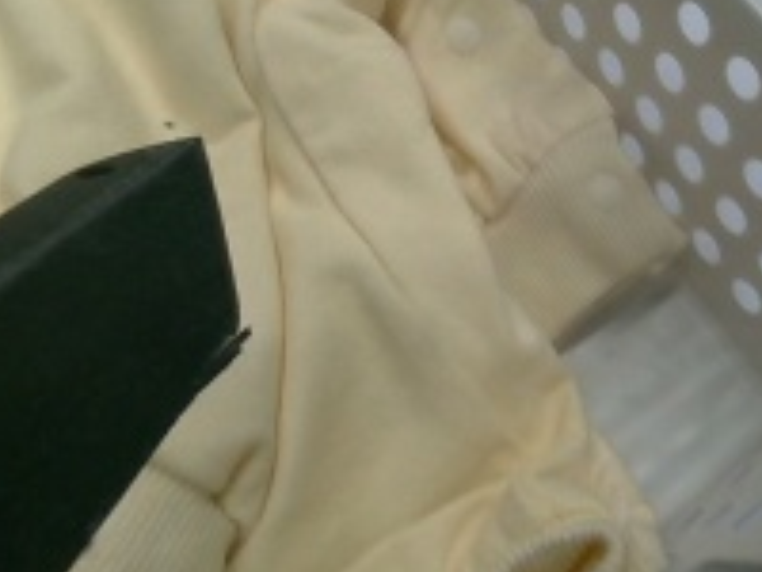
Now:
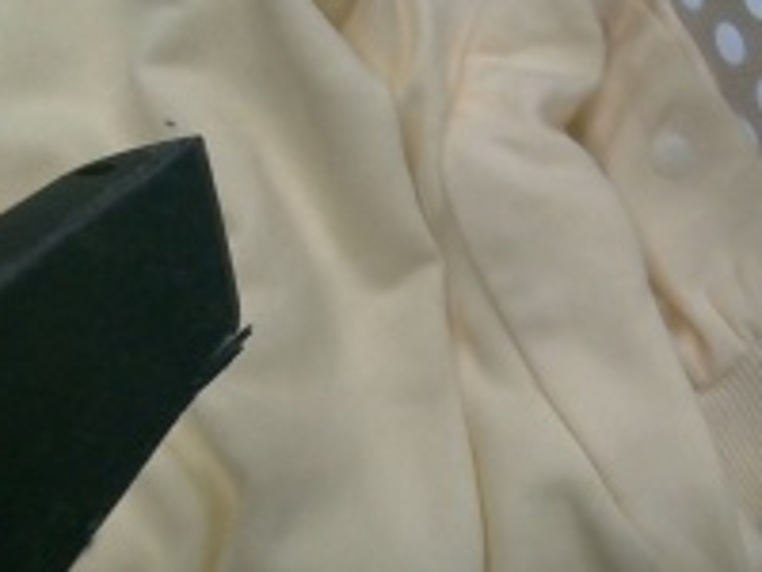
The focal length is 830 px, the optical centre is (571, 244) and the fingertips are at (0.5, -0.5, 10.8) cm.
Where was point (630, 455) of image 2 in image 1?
[407, 246]
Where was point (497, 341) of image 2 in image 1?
[301, 172]
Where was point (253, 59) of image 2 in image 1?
out of view
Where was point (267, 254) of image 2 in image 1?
[94, 101]
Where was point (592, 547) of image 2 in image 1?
[373, 318]
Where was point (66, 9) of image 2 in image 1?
out of view
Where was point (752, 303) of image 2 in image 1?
[525, 141]
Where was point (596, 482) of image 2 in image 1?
[377, 267]
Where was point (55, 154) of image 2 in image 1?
out of view
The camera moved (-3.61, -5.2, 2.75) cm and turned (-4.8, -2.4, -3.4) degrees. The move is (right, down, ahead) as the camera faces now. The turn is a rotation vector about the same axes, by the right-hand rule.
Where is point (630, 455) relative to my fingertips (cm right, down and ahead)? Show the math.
Same point in image 1: (407, 246)
Lens distortion: small
With the camera's turn undone = (407, 246) rotated by (4.8, 2.4, 3.4) degrees = (445, 168)
Disparity in y = 168 - 455 = -287 px
Pixels from centre = 168 - 244 = -76 px
Depth = (focal length * move down - pixels from centre * move ahead) / disparity = (830 * (-5.2) - (-76) * 2.75) / (-287) = (-4316 - (-209)) / (-287) = -4107 / (-287) = 14.3 cm
Right of the camera = (x - centre x) * depth / focal length = (630 - 571) * 14.3 / 830 = 1.0 cm
Down from the camera = (y - centre y) * depth / focal length = (455 - 244) * 14.3 / 830 = 3.6 cm
Offset = (right, down, depth) - fingertips = (1.0, 3.6, 14.3) - (0.5, -0.5, 10.8) = (0.5, 4.1, 3.5) cm
Between the fingers? no
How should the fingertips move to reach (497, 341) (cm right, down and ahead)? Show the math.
Same point in image 1: (301, 172)
Lens distortion: small
With the camera's turn undone = (301, 172) rotated by (4.8, 2.4, 3.4) degrees = (343, 88)
Disparity in y = 88 - 341 = -253 px
Pixels from centre = 88 - 244 = -156 px
Depth = (focal length * move down - pixels from centre * move ahead) / disparity = (830 * (-5.2) - (-156) * 2.75) / (-253) = (-4316 - (-429)) / (-253) = -3887 / (-253) = 15.4 cm
Right of the camera = (x - centre x) * depth / focal length = (497 - 571) * 15.4 / 830 = -1.4 cm
Down from the camera = (y - centre y) * depth / focal length = (341 - 244) * 15.4 / 830 = 1.8 cm
Offset = (right, down, depth) - fingertips = (-1.4, 1.8, 15.4) - (0.5, -0.5, 10.8) = (-1.9, 2.3, 4.6) cm
Between the fingers? no
